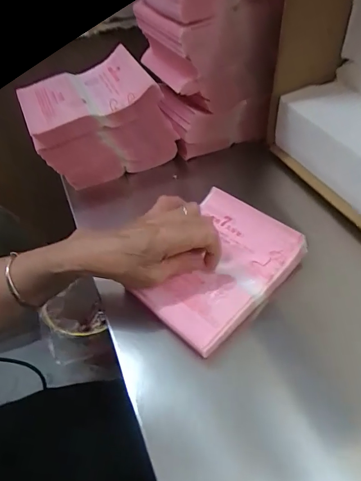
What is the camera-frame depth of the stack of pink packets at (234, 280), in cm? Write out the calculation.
Edge pixels: (265, 213), (174, 331)
Actual size parallel to the image plane ≈ 15.6 cm
Size in pixels = √((265 - 174)² + (331 - 213)²) = 149 px
Focal length ≈ 380 px
Distance from the camera = focal length · actual size / size in pixels = 380 · 15.6 / 149 = 39.8 cm
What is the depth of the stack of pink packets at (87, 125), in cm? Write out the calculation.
Edge pixels: (36, 150), (163, 94)
Actual size parallel to the image plane ≈ 19.0 cm
Size in pixels = √((163 - 36)² + (150 - 94)²) = 139 px
Distance from the camera = focal length · actual size / size in pixels = 380 · 19.0 / 139 = 51.9 cm
